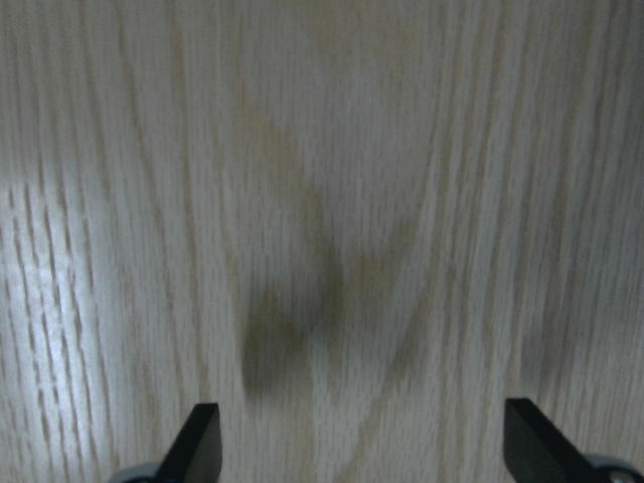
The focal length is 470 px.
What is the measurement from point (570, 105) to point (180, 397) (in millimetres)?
183

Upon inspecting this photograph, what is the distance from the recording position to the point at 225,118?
6.49 inches

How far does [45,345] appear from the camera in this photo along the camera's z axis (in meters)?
0.177

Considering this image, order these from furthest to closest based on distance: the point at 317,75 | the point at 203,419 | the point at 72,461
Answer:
the point at 72,461
the point at 317,75
the point at 203,419

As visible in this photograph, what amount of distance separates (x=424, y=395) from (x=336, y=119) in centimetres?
11.5

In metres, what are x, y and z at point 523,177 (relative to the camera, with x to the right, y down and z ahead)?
(0.074, -0.024, 0.173)

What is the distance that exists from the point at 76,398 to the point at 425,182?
15.8 cm

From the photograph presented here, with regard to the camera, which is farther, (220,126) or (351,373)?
(351,373)

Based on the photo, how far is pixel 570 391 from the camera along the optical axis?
0.190 m

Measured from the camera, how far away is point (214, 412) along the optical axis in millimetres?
140

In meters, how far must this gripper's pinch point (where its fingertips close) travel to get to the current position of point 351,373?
0.027

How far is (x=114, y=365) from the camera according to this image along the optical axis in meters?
0.180

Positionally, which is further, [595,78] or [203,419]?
[595,78]

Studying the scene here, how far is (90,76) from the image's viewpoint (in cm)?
15.9

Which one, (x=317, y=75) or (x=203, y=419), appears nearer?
(x=203, y=419)

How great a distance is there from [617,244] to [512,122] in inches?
2.47

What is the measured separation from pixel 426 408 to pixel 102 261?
13.9 cm

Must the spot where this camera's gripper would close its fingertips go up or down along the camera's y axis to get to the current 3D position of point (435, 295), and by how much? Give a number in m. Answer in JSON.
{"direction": "up", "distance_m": 0.037}

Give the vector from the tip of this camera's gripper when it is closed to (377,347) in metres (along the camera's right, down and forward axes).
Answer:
(0.009, -0.016, 0.024)

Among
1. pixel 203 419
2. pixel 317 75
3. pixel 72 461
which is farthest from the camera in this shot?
pixel 72 461

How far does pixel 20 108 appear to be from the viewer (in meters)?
0.160

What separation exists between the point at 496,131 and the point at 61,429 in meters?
0.202

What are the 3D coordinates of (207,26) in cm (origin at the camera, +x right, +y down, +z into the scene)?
(-3.9, -7.4, 15.9)

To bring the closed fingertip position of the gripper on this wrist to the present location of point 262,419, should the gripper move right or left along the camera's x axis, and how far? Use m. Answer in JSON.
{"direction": "left", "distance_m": 0.037}

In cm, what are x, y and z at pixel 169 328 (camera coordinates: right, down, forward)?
(-5.9, 3.3, 17.9)

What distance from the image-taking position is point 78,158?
0.539 feet

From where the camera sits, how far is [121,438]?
0.610ft
